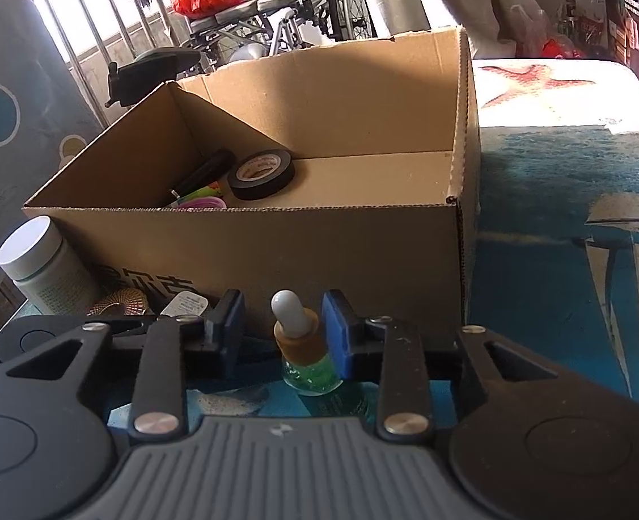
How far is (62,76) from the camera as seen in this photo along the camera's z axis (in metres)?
1.227

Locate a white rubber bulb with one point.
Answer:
[288,307]

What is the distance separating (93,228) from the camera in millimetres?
247

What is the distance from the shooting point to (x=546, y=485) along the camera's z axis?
0.046m

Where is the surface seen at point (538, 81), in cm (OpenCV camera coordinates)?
(26.4, -19.8, 41.9)

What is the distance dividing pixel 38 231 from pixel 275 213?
185 millimetres

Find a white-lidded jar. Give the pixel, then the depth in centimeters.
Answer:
(41, 261), 24.0 centimeters

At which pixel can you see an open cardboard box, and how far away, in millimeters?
(333,239), 180 millimeters

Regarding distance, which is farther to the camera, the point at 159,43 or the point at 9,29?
the point at 159,43

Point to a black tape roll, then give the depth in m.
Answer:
[262,173], 0.423 m

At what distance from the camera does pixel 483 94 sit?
1.412ft

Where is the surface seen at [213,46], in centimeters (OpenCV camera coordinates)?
(-41.4, -84.0, 148.7)

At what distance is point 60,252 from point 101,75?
1.568 meters

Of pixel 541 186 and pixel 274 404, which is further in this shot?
pixel 541 186

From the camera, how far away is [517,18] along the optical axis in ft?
3.776

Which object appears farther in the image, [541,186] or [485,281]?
[541,186]

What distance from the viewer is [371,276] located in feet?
0.627

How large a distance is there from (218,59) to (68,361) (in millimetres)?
1746

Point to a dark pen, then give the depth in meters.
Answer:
(202, 176), 0.429 meters

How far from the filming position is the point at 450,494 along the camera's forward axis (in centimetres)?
4.8

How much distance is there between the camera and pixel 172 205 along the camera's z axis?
1.316 feet

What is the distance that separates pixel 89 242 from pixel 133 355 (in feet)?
0.715
